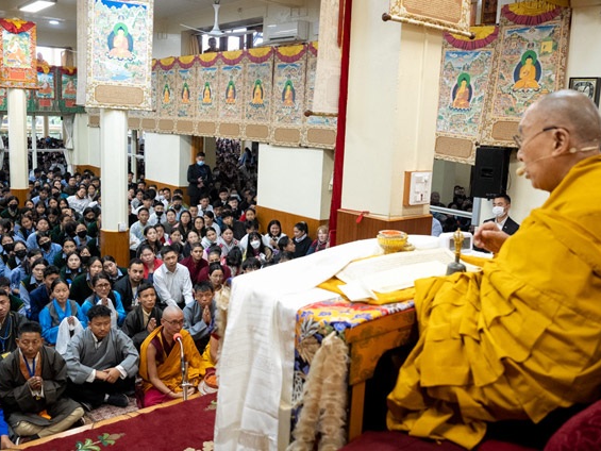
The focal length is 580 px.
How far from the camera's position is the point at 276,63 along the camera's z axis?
1028 centimetres

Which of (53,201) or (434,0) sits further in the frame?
(53,201)

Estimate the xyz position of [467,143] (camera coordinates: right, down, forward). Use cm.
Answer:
(213, -105, 741)

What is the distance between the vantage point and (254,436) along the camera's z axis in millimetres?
2049

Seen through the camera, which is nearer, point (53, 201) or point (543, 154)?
point (543, 154)

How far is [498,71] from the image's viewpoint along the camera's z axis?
7.03 m

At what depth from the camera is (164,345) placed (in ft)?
16.1

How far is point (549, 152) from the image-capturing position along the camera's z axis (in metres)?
1.89

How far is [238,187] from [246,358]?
12253 millimetres

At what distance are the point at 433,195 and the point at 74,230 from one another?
6123 millimetres

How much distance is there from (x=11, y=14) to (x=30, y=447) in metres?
11.2

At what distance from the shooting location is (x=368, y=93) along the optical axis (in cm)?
366

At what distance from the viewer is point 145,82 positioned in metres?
7.53

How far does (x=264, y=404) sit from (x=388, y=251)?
0.83 m

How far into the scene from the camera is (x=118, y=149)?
308 inches

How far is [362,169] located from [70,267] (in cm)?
456

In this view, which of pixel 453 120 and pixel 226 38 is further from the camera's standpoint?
pixel 226 38

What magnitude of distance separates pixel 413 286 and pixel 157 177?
13117mm

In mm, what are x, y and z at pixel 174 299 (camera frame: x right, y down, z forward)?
(-1476, 869, 6745)

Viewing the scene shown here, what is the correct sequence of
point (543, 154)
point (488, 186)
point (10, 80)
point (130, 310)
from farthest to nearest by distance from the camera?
point (10, 80), point (488, 186), point (130, 310), point (543, 154)

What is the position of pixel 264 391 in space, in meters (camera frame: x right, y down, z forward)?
(-0.13, 0.59, 2.05)

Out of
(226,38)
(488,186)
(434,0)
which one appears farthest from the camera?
(226,38)

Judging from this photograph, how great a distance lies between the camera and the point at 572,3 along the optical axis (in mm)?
6324
